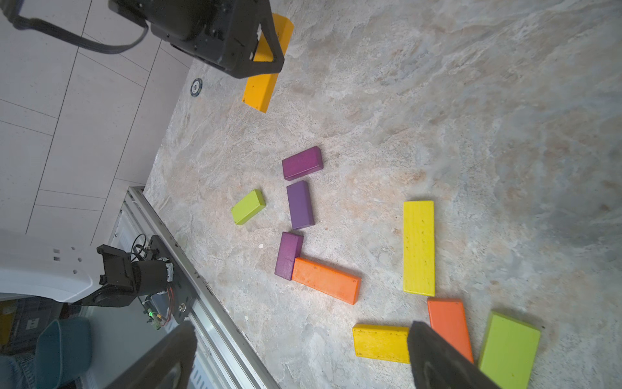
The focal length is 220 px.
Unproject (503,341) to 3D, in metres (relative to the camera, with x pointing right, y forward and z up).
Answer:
(0.176, 0.188, -0.109)

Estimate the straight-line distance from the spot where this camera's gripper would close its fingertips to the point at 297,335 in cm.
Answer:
24.4

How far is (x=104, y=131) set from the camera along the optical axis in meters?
0.542

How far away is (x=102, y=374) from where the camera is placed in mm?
592

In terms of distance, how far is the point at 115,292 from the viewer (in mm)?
371

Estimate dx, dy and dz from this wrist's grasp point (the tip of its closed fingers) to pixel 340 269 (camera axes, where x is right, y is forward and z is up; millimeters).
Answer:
(51, 190, -27)

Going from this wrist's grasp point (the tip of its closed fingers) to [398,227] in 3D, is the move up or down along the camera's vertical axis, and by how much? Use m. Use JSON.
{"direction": "up", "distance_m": 0.027}

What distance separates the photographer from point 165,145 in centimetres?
55.9

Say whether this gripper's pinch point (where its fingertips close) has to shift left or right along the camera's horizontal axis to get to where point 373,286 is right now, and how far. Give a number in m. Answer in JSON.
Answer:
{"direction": "right", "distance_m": 0.085}

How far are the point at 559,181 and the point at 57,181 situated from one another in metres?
0.889

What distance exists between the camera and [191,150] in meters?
0.495

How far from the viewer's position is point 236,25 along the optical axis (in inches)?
6.77

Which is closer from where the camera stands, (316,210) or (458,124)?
(458,124)

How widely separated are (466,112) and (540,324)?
196mm

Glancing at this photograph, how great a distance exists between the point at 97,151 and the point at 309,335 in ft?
2.151

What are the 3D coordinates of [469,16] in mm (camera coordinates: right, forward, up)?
(187, 243, 197)

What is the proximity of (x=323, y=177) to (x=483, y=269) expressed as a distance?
20.2cm

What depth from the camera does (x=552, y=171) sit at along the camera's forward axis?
195 mm

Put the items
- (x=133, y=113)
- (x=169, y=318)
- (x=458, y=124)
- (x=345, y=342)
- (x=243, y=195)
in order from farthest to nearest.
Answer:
1. (x=133, y=113)
2. (x=169, y=318)
3. (x=243, y=195)
4. (x=345, y=342)
5. (x=458, y=124)

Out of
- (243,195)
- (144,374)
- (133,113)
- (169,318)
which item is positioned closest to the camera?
(144,374)

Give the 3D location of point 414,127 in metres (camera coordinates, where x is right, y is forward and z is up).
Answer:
(0.134, 0.259, 0.087)

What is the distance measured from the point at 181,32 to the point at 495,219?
318 mm

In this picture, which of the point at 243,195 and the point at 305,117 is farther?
the point at 243,195

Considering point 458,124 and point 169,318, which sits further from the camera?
point 169,318

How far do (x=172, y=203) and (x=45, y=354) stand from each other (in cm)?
57.9

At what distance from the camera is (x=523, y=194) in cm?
20.3

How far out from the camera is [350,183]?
0.292m
